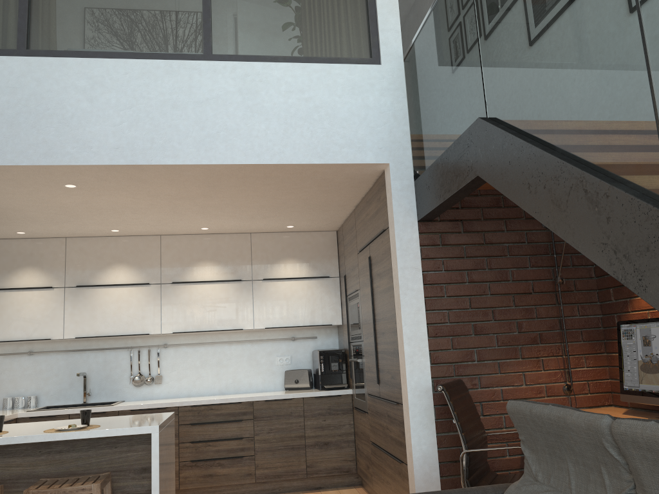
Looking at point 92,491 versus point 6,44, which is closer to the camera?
point 92,491

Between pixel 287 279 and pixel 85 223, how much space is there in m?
1.89

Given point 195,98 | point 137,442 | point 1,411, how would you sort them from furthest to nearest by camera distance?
1. point 1,411
2. point 195,98
3. point 137,442

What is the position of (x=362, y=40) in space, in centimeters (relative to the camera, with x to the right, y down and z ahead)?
(23, -143, 394)

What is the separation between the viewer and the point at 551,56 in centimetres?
218

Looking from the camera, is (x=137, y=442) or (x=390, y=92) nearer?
(x=137, y=442)

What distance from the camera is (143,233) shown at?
5408mm

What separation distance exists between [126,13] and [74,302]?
9.05 ft

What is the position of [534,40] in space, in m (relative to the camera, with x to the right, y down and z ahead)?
(0.83, -0.83, 2.30)

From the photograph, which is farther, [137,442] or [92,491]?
[137,442]

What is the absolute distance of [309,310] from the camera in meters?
5.58

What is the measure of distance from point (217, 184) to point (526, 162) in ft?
7.59

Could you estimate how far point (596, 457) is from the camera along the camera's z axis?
1713mm

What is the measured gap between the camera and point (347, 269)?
209 inches

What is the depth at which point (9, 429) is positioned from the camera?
11.4ft

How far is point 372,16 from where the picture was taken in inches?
156

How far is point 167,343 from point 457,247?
10.6 ft

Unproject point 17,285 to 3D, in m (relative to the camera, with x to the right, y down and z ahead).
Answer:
(-2.86, 0.35, 5.22)

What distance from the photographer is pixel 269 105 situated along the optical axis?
3.70 meters

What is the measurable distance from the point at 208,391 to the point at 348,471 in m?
1.56

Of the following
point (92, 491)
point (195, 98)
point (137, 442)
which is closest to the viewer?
point (92, 491)

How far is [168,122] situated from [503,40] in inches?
81.2

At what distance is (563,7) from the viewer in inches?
82.4
